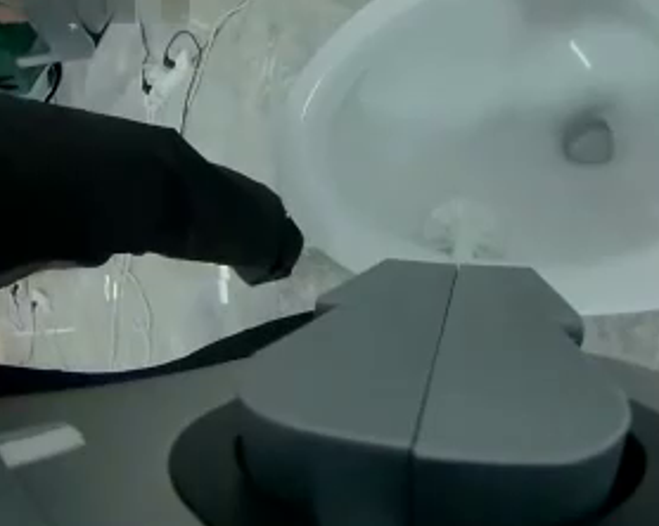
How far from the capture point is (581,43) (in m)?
0.299

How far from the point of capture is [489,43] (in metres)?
0.323

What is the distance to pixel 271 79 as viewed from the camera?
2.964 ft

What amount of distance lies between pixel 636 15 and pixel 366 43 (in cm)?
29.2

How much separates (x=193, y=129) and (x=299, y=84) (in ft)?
2.794

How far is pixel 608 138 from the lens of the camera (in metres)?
0.371

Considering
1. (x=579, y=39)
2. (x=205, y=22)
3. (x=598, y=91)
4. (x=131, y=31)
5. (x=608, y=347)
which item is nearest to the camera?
(x=579, y=39)

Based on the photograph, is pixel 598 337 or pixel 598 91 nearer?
pixel 598 91

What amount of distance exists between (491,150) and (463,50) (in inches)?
5.58

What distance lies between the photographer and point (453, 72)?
0.356 m

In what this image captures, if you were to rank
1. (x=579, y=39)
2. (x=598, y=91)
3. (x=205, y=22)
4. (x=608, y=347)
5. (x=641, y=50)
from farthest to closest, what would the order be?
(x=205, y=22) > (x=608, y=347) > (x=598, y=91) > (x=579, y=39) > (x=641, y=50)

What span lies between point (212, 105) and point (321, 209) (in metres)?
0.847

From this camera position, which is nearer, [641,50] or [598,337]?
[641,50]

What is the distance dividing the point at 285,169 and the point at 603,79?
1.345ft

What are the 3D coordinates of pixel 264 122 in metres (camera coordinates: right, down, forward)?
(-0.186, -0.362, 0.926)

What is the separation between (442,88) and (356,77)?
4.38 inches

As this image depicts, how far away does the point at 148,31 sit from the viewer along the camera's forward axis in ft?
3.906

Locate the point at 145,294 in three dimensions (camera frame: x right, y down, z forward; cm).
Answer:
(-62.1, 12.4, 125.9)

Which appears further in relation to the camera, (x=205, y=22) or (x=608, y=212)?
(x=205, y=22)

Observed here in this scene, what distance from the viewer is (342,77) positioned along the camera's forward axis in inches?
13.15

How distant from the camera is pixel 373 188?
377 millimetres

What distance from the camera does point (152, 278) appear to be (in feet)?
4.008

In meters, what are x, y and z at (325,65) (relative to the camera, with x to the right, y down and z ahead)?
(-0.012, -0.193, 0.327)
